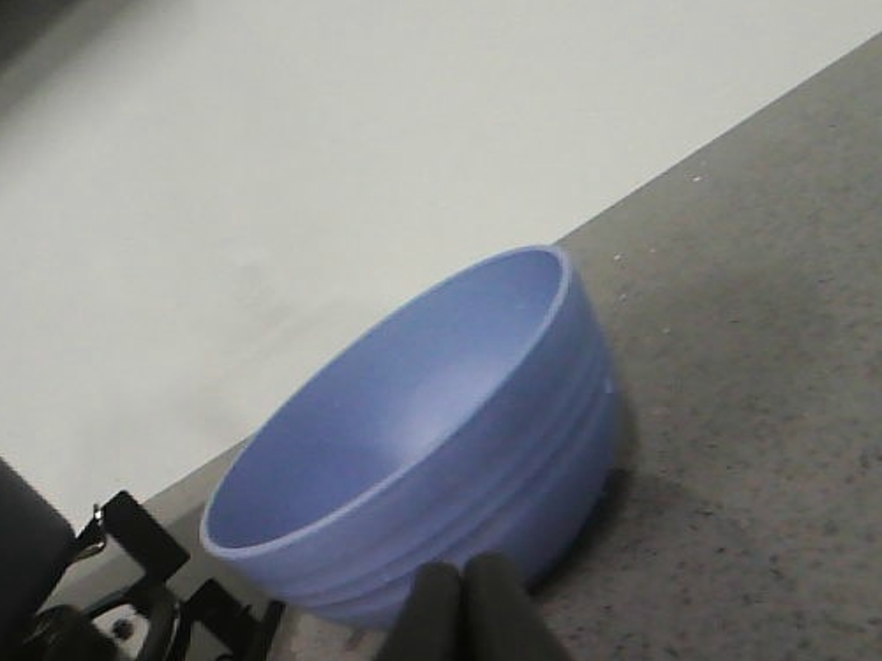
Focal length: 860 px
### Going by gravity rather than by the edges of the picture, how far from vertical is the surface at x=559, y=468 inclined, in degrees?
about 18°

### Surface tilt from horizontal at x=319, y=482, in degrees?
about 70°

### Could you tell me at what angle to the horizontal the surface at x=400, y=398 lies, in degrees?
about 69°

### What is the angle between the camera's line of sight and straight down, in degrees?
about 74°

